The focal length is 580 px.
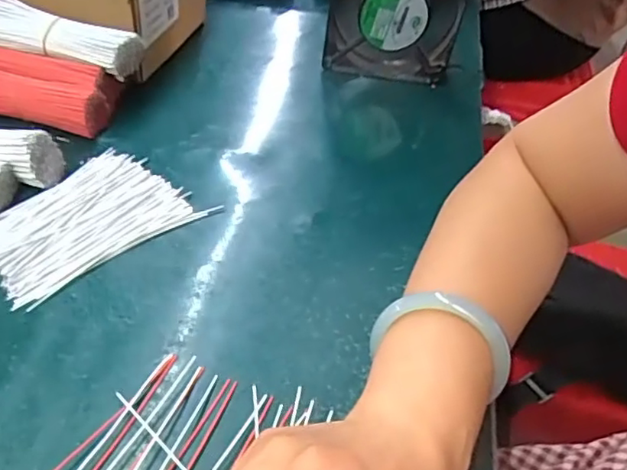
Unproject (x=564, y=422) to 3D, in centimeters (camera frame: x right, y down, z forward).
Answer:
(25.2, 19.4, 63.0)

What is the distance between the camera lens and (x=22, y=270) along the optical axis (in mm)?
365

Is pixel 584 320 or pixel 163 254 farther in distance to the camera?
pixel 584 320

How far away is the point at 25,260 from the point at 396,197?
281mm

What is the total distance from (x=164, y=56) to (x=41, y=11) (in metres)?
0.124

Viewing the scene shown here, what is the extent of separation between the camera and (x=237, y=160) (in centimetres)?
48.2

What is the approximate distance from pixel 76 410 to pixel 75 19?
0.397m

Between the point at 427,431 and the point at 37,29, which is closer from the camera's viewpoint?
the point at 427,431

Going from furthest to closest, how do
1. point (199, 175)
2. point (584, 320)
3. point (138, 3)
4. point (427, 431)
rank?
1. point (584, 320)
2. point (138, 3)
3. point (199, 175)
4. point (427, 431)

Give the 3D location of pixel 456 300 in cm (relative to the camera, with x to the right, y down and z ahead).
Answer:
(7.0, 3.4, 30.8)

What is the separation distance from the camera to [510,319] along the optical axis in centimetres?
33.8

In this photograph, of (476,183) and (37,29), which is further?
(37,29)

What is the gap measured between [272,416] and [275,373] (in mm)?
30

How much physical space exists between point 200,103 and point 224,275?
0.236 metres

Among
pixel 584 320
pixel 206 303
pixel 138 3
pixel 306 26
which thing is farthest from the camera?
pixel 306 26

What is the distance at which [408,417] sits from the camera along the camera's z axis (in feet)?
0.864

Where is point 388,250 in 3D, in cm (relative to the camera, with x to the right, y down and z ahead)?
(5.1, 1.2, 42.9)

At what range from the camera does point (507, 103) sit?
1.273 metres

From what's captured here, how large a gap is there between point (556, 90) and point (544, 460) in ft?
3.229

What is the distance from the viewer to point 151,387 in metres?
0.317

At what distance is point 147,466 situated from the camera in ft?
0.922

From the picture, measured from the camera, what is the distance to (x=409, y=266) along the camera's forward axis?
0.418 meters

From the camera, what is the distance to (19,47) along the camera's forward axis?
536 mm
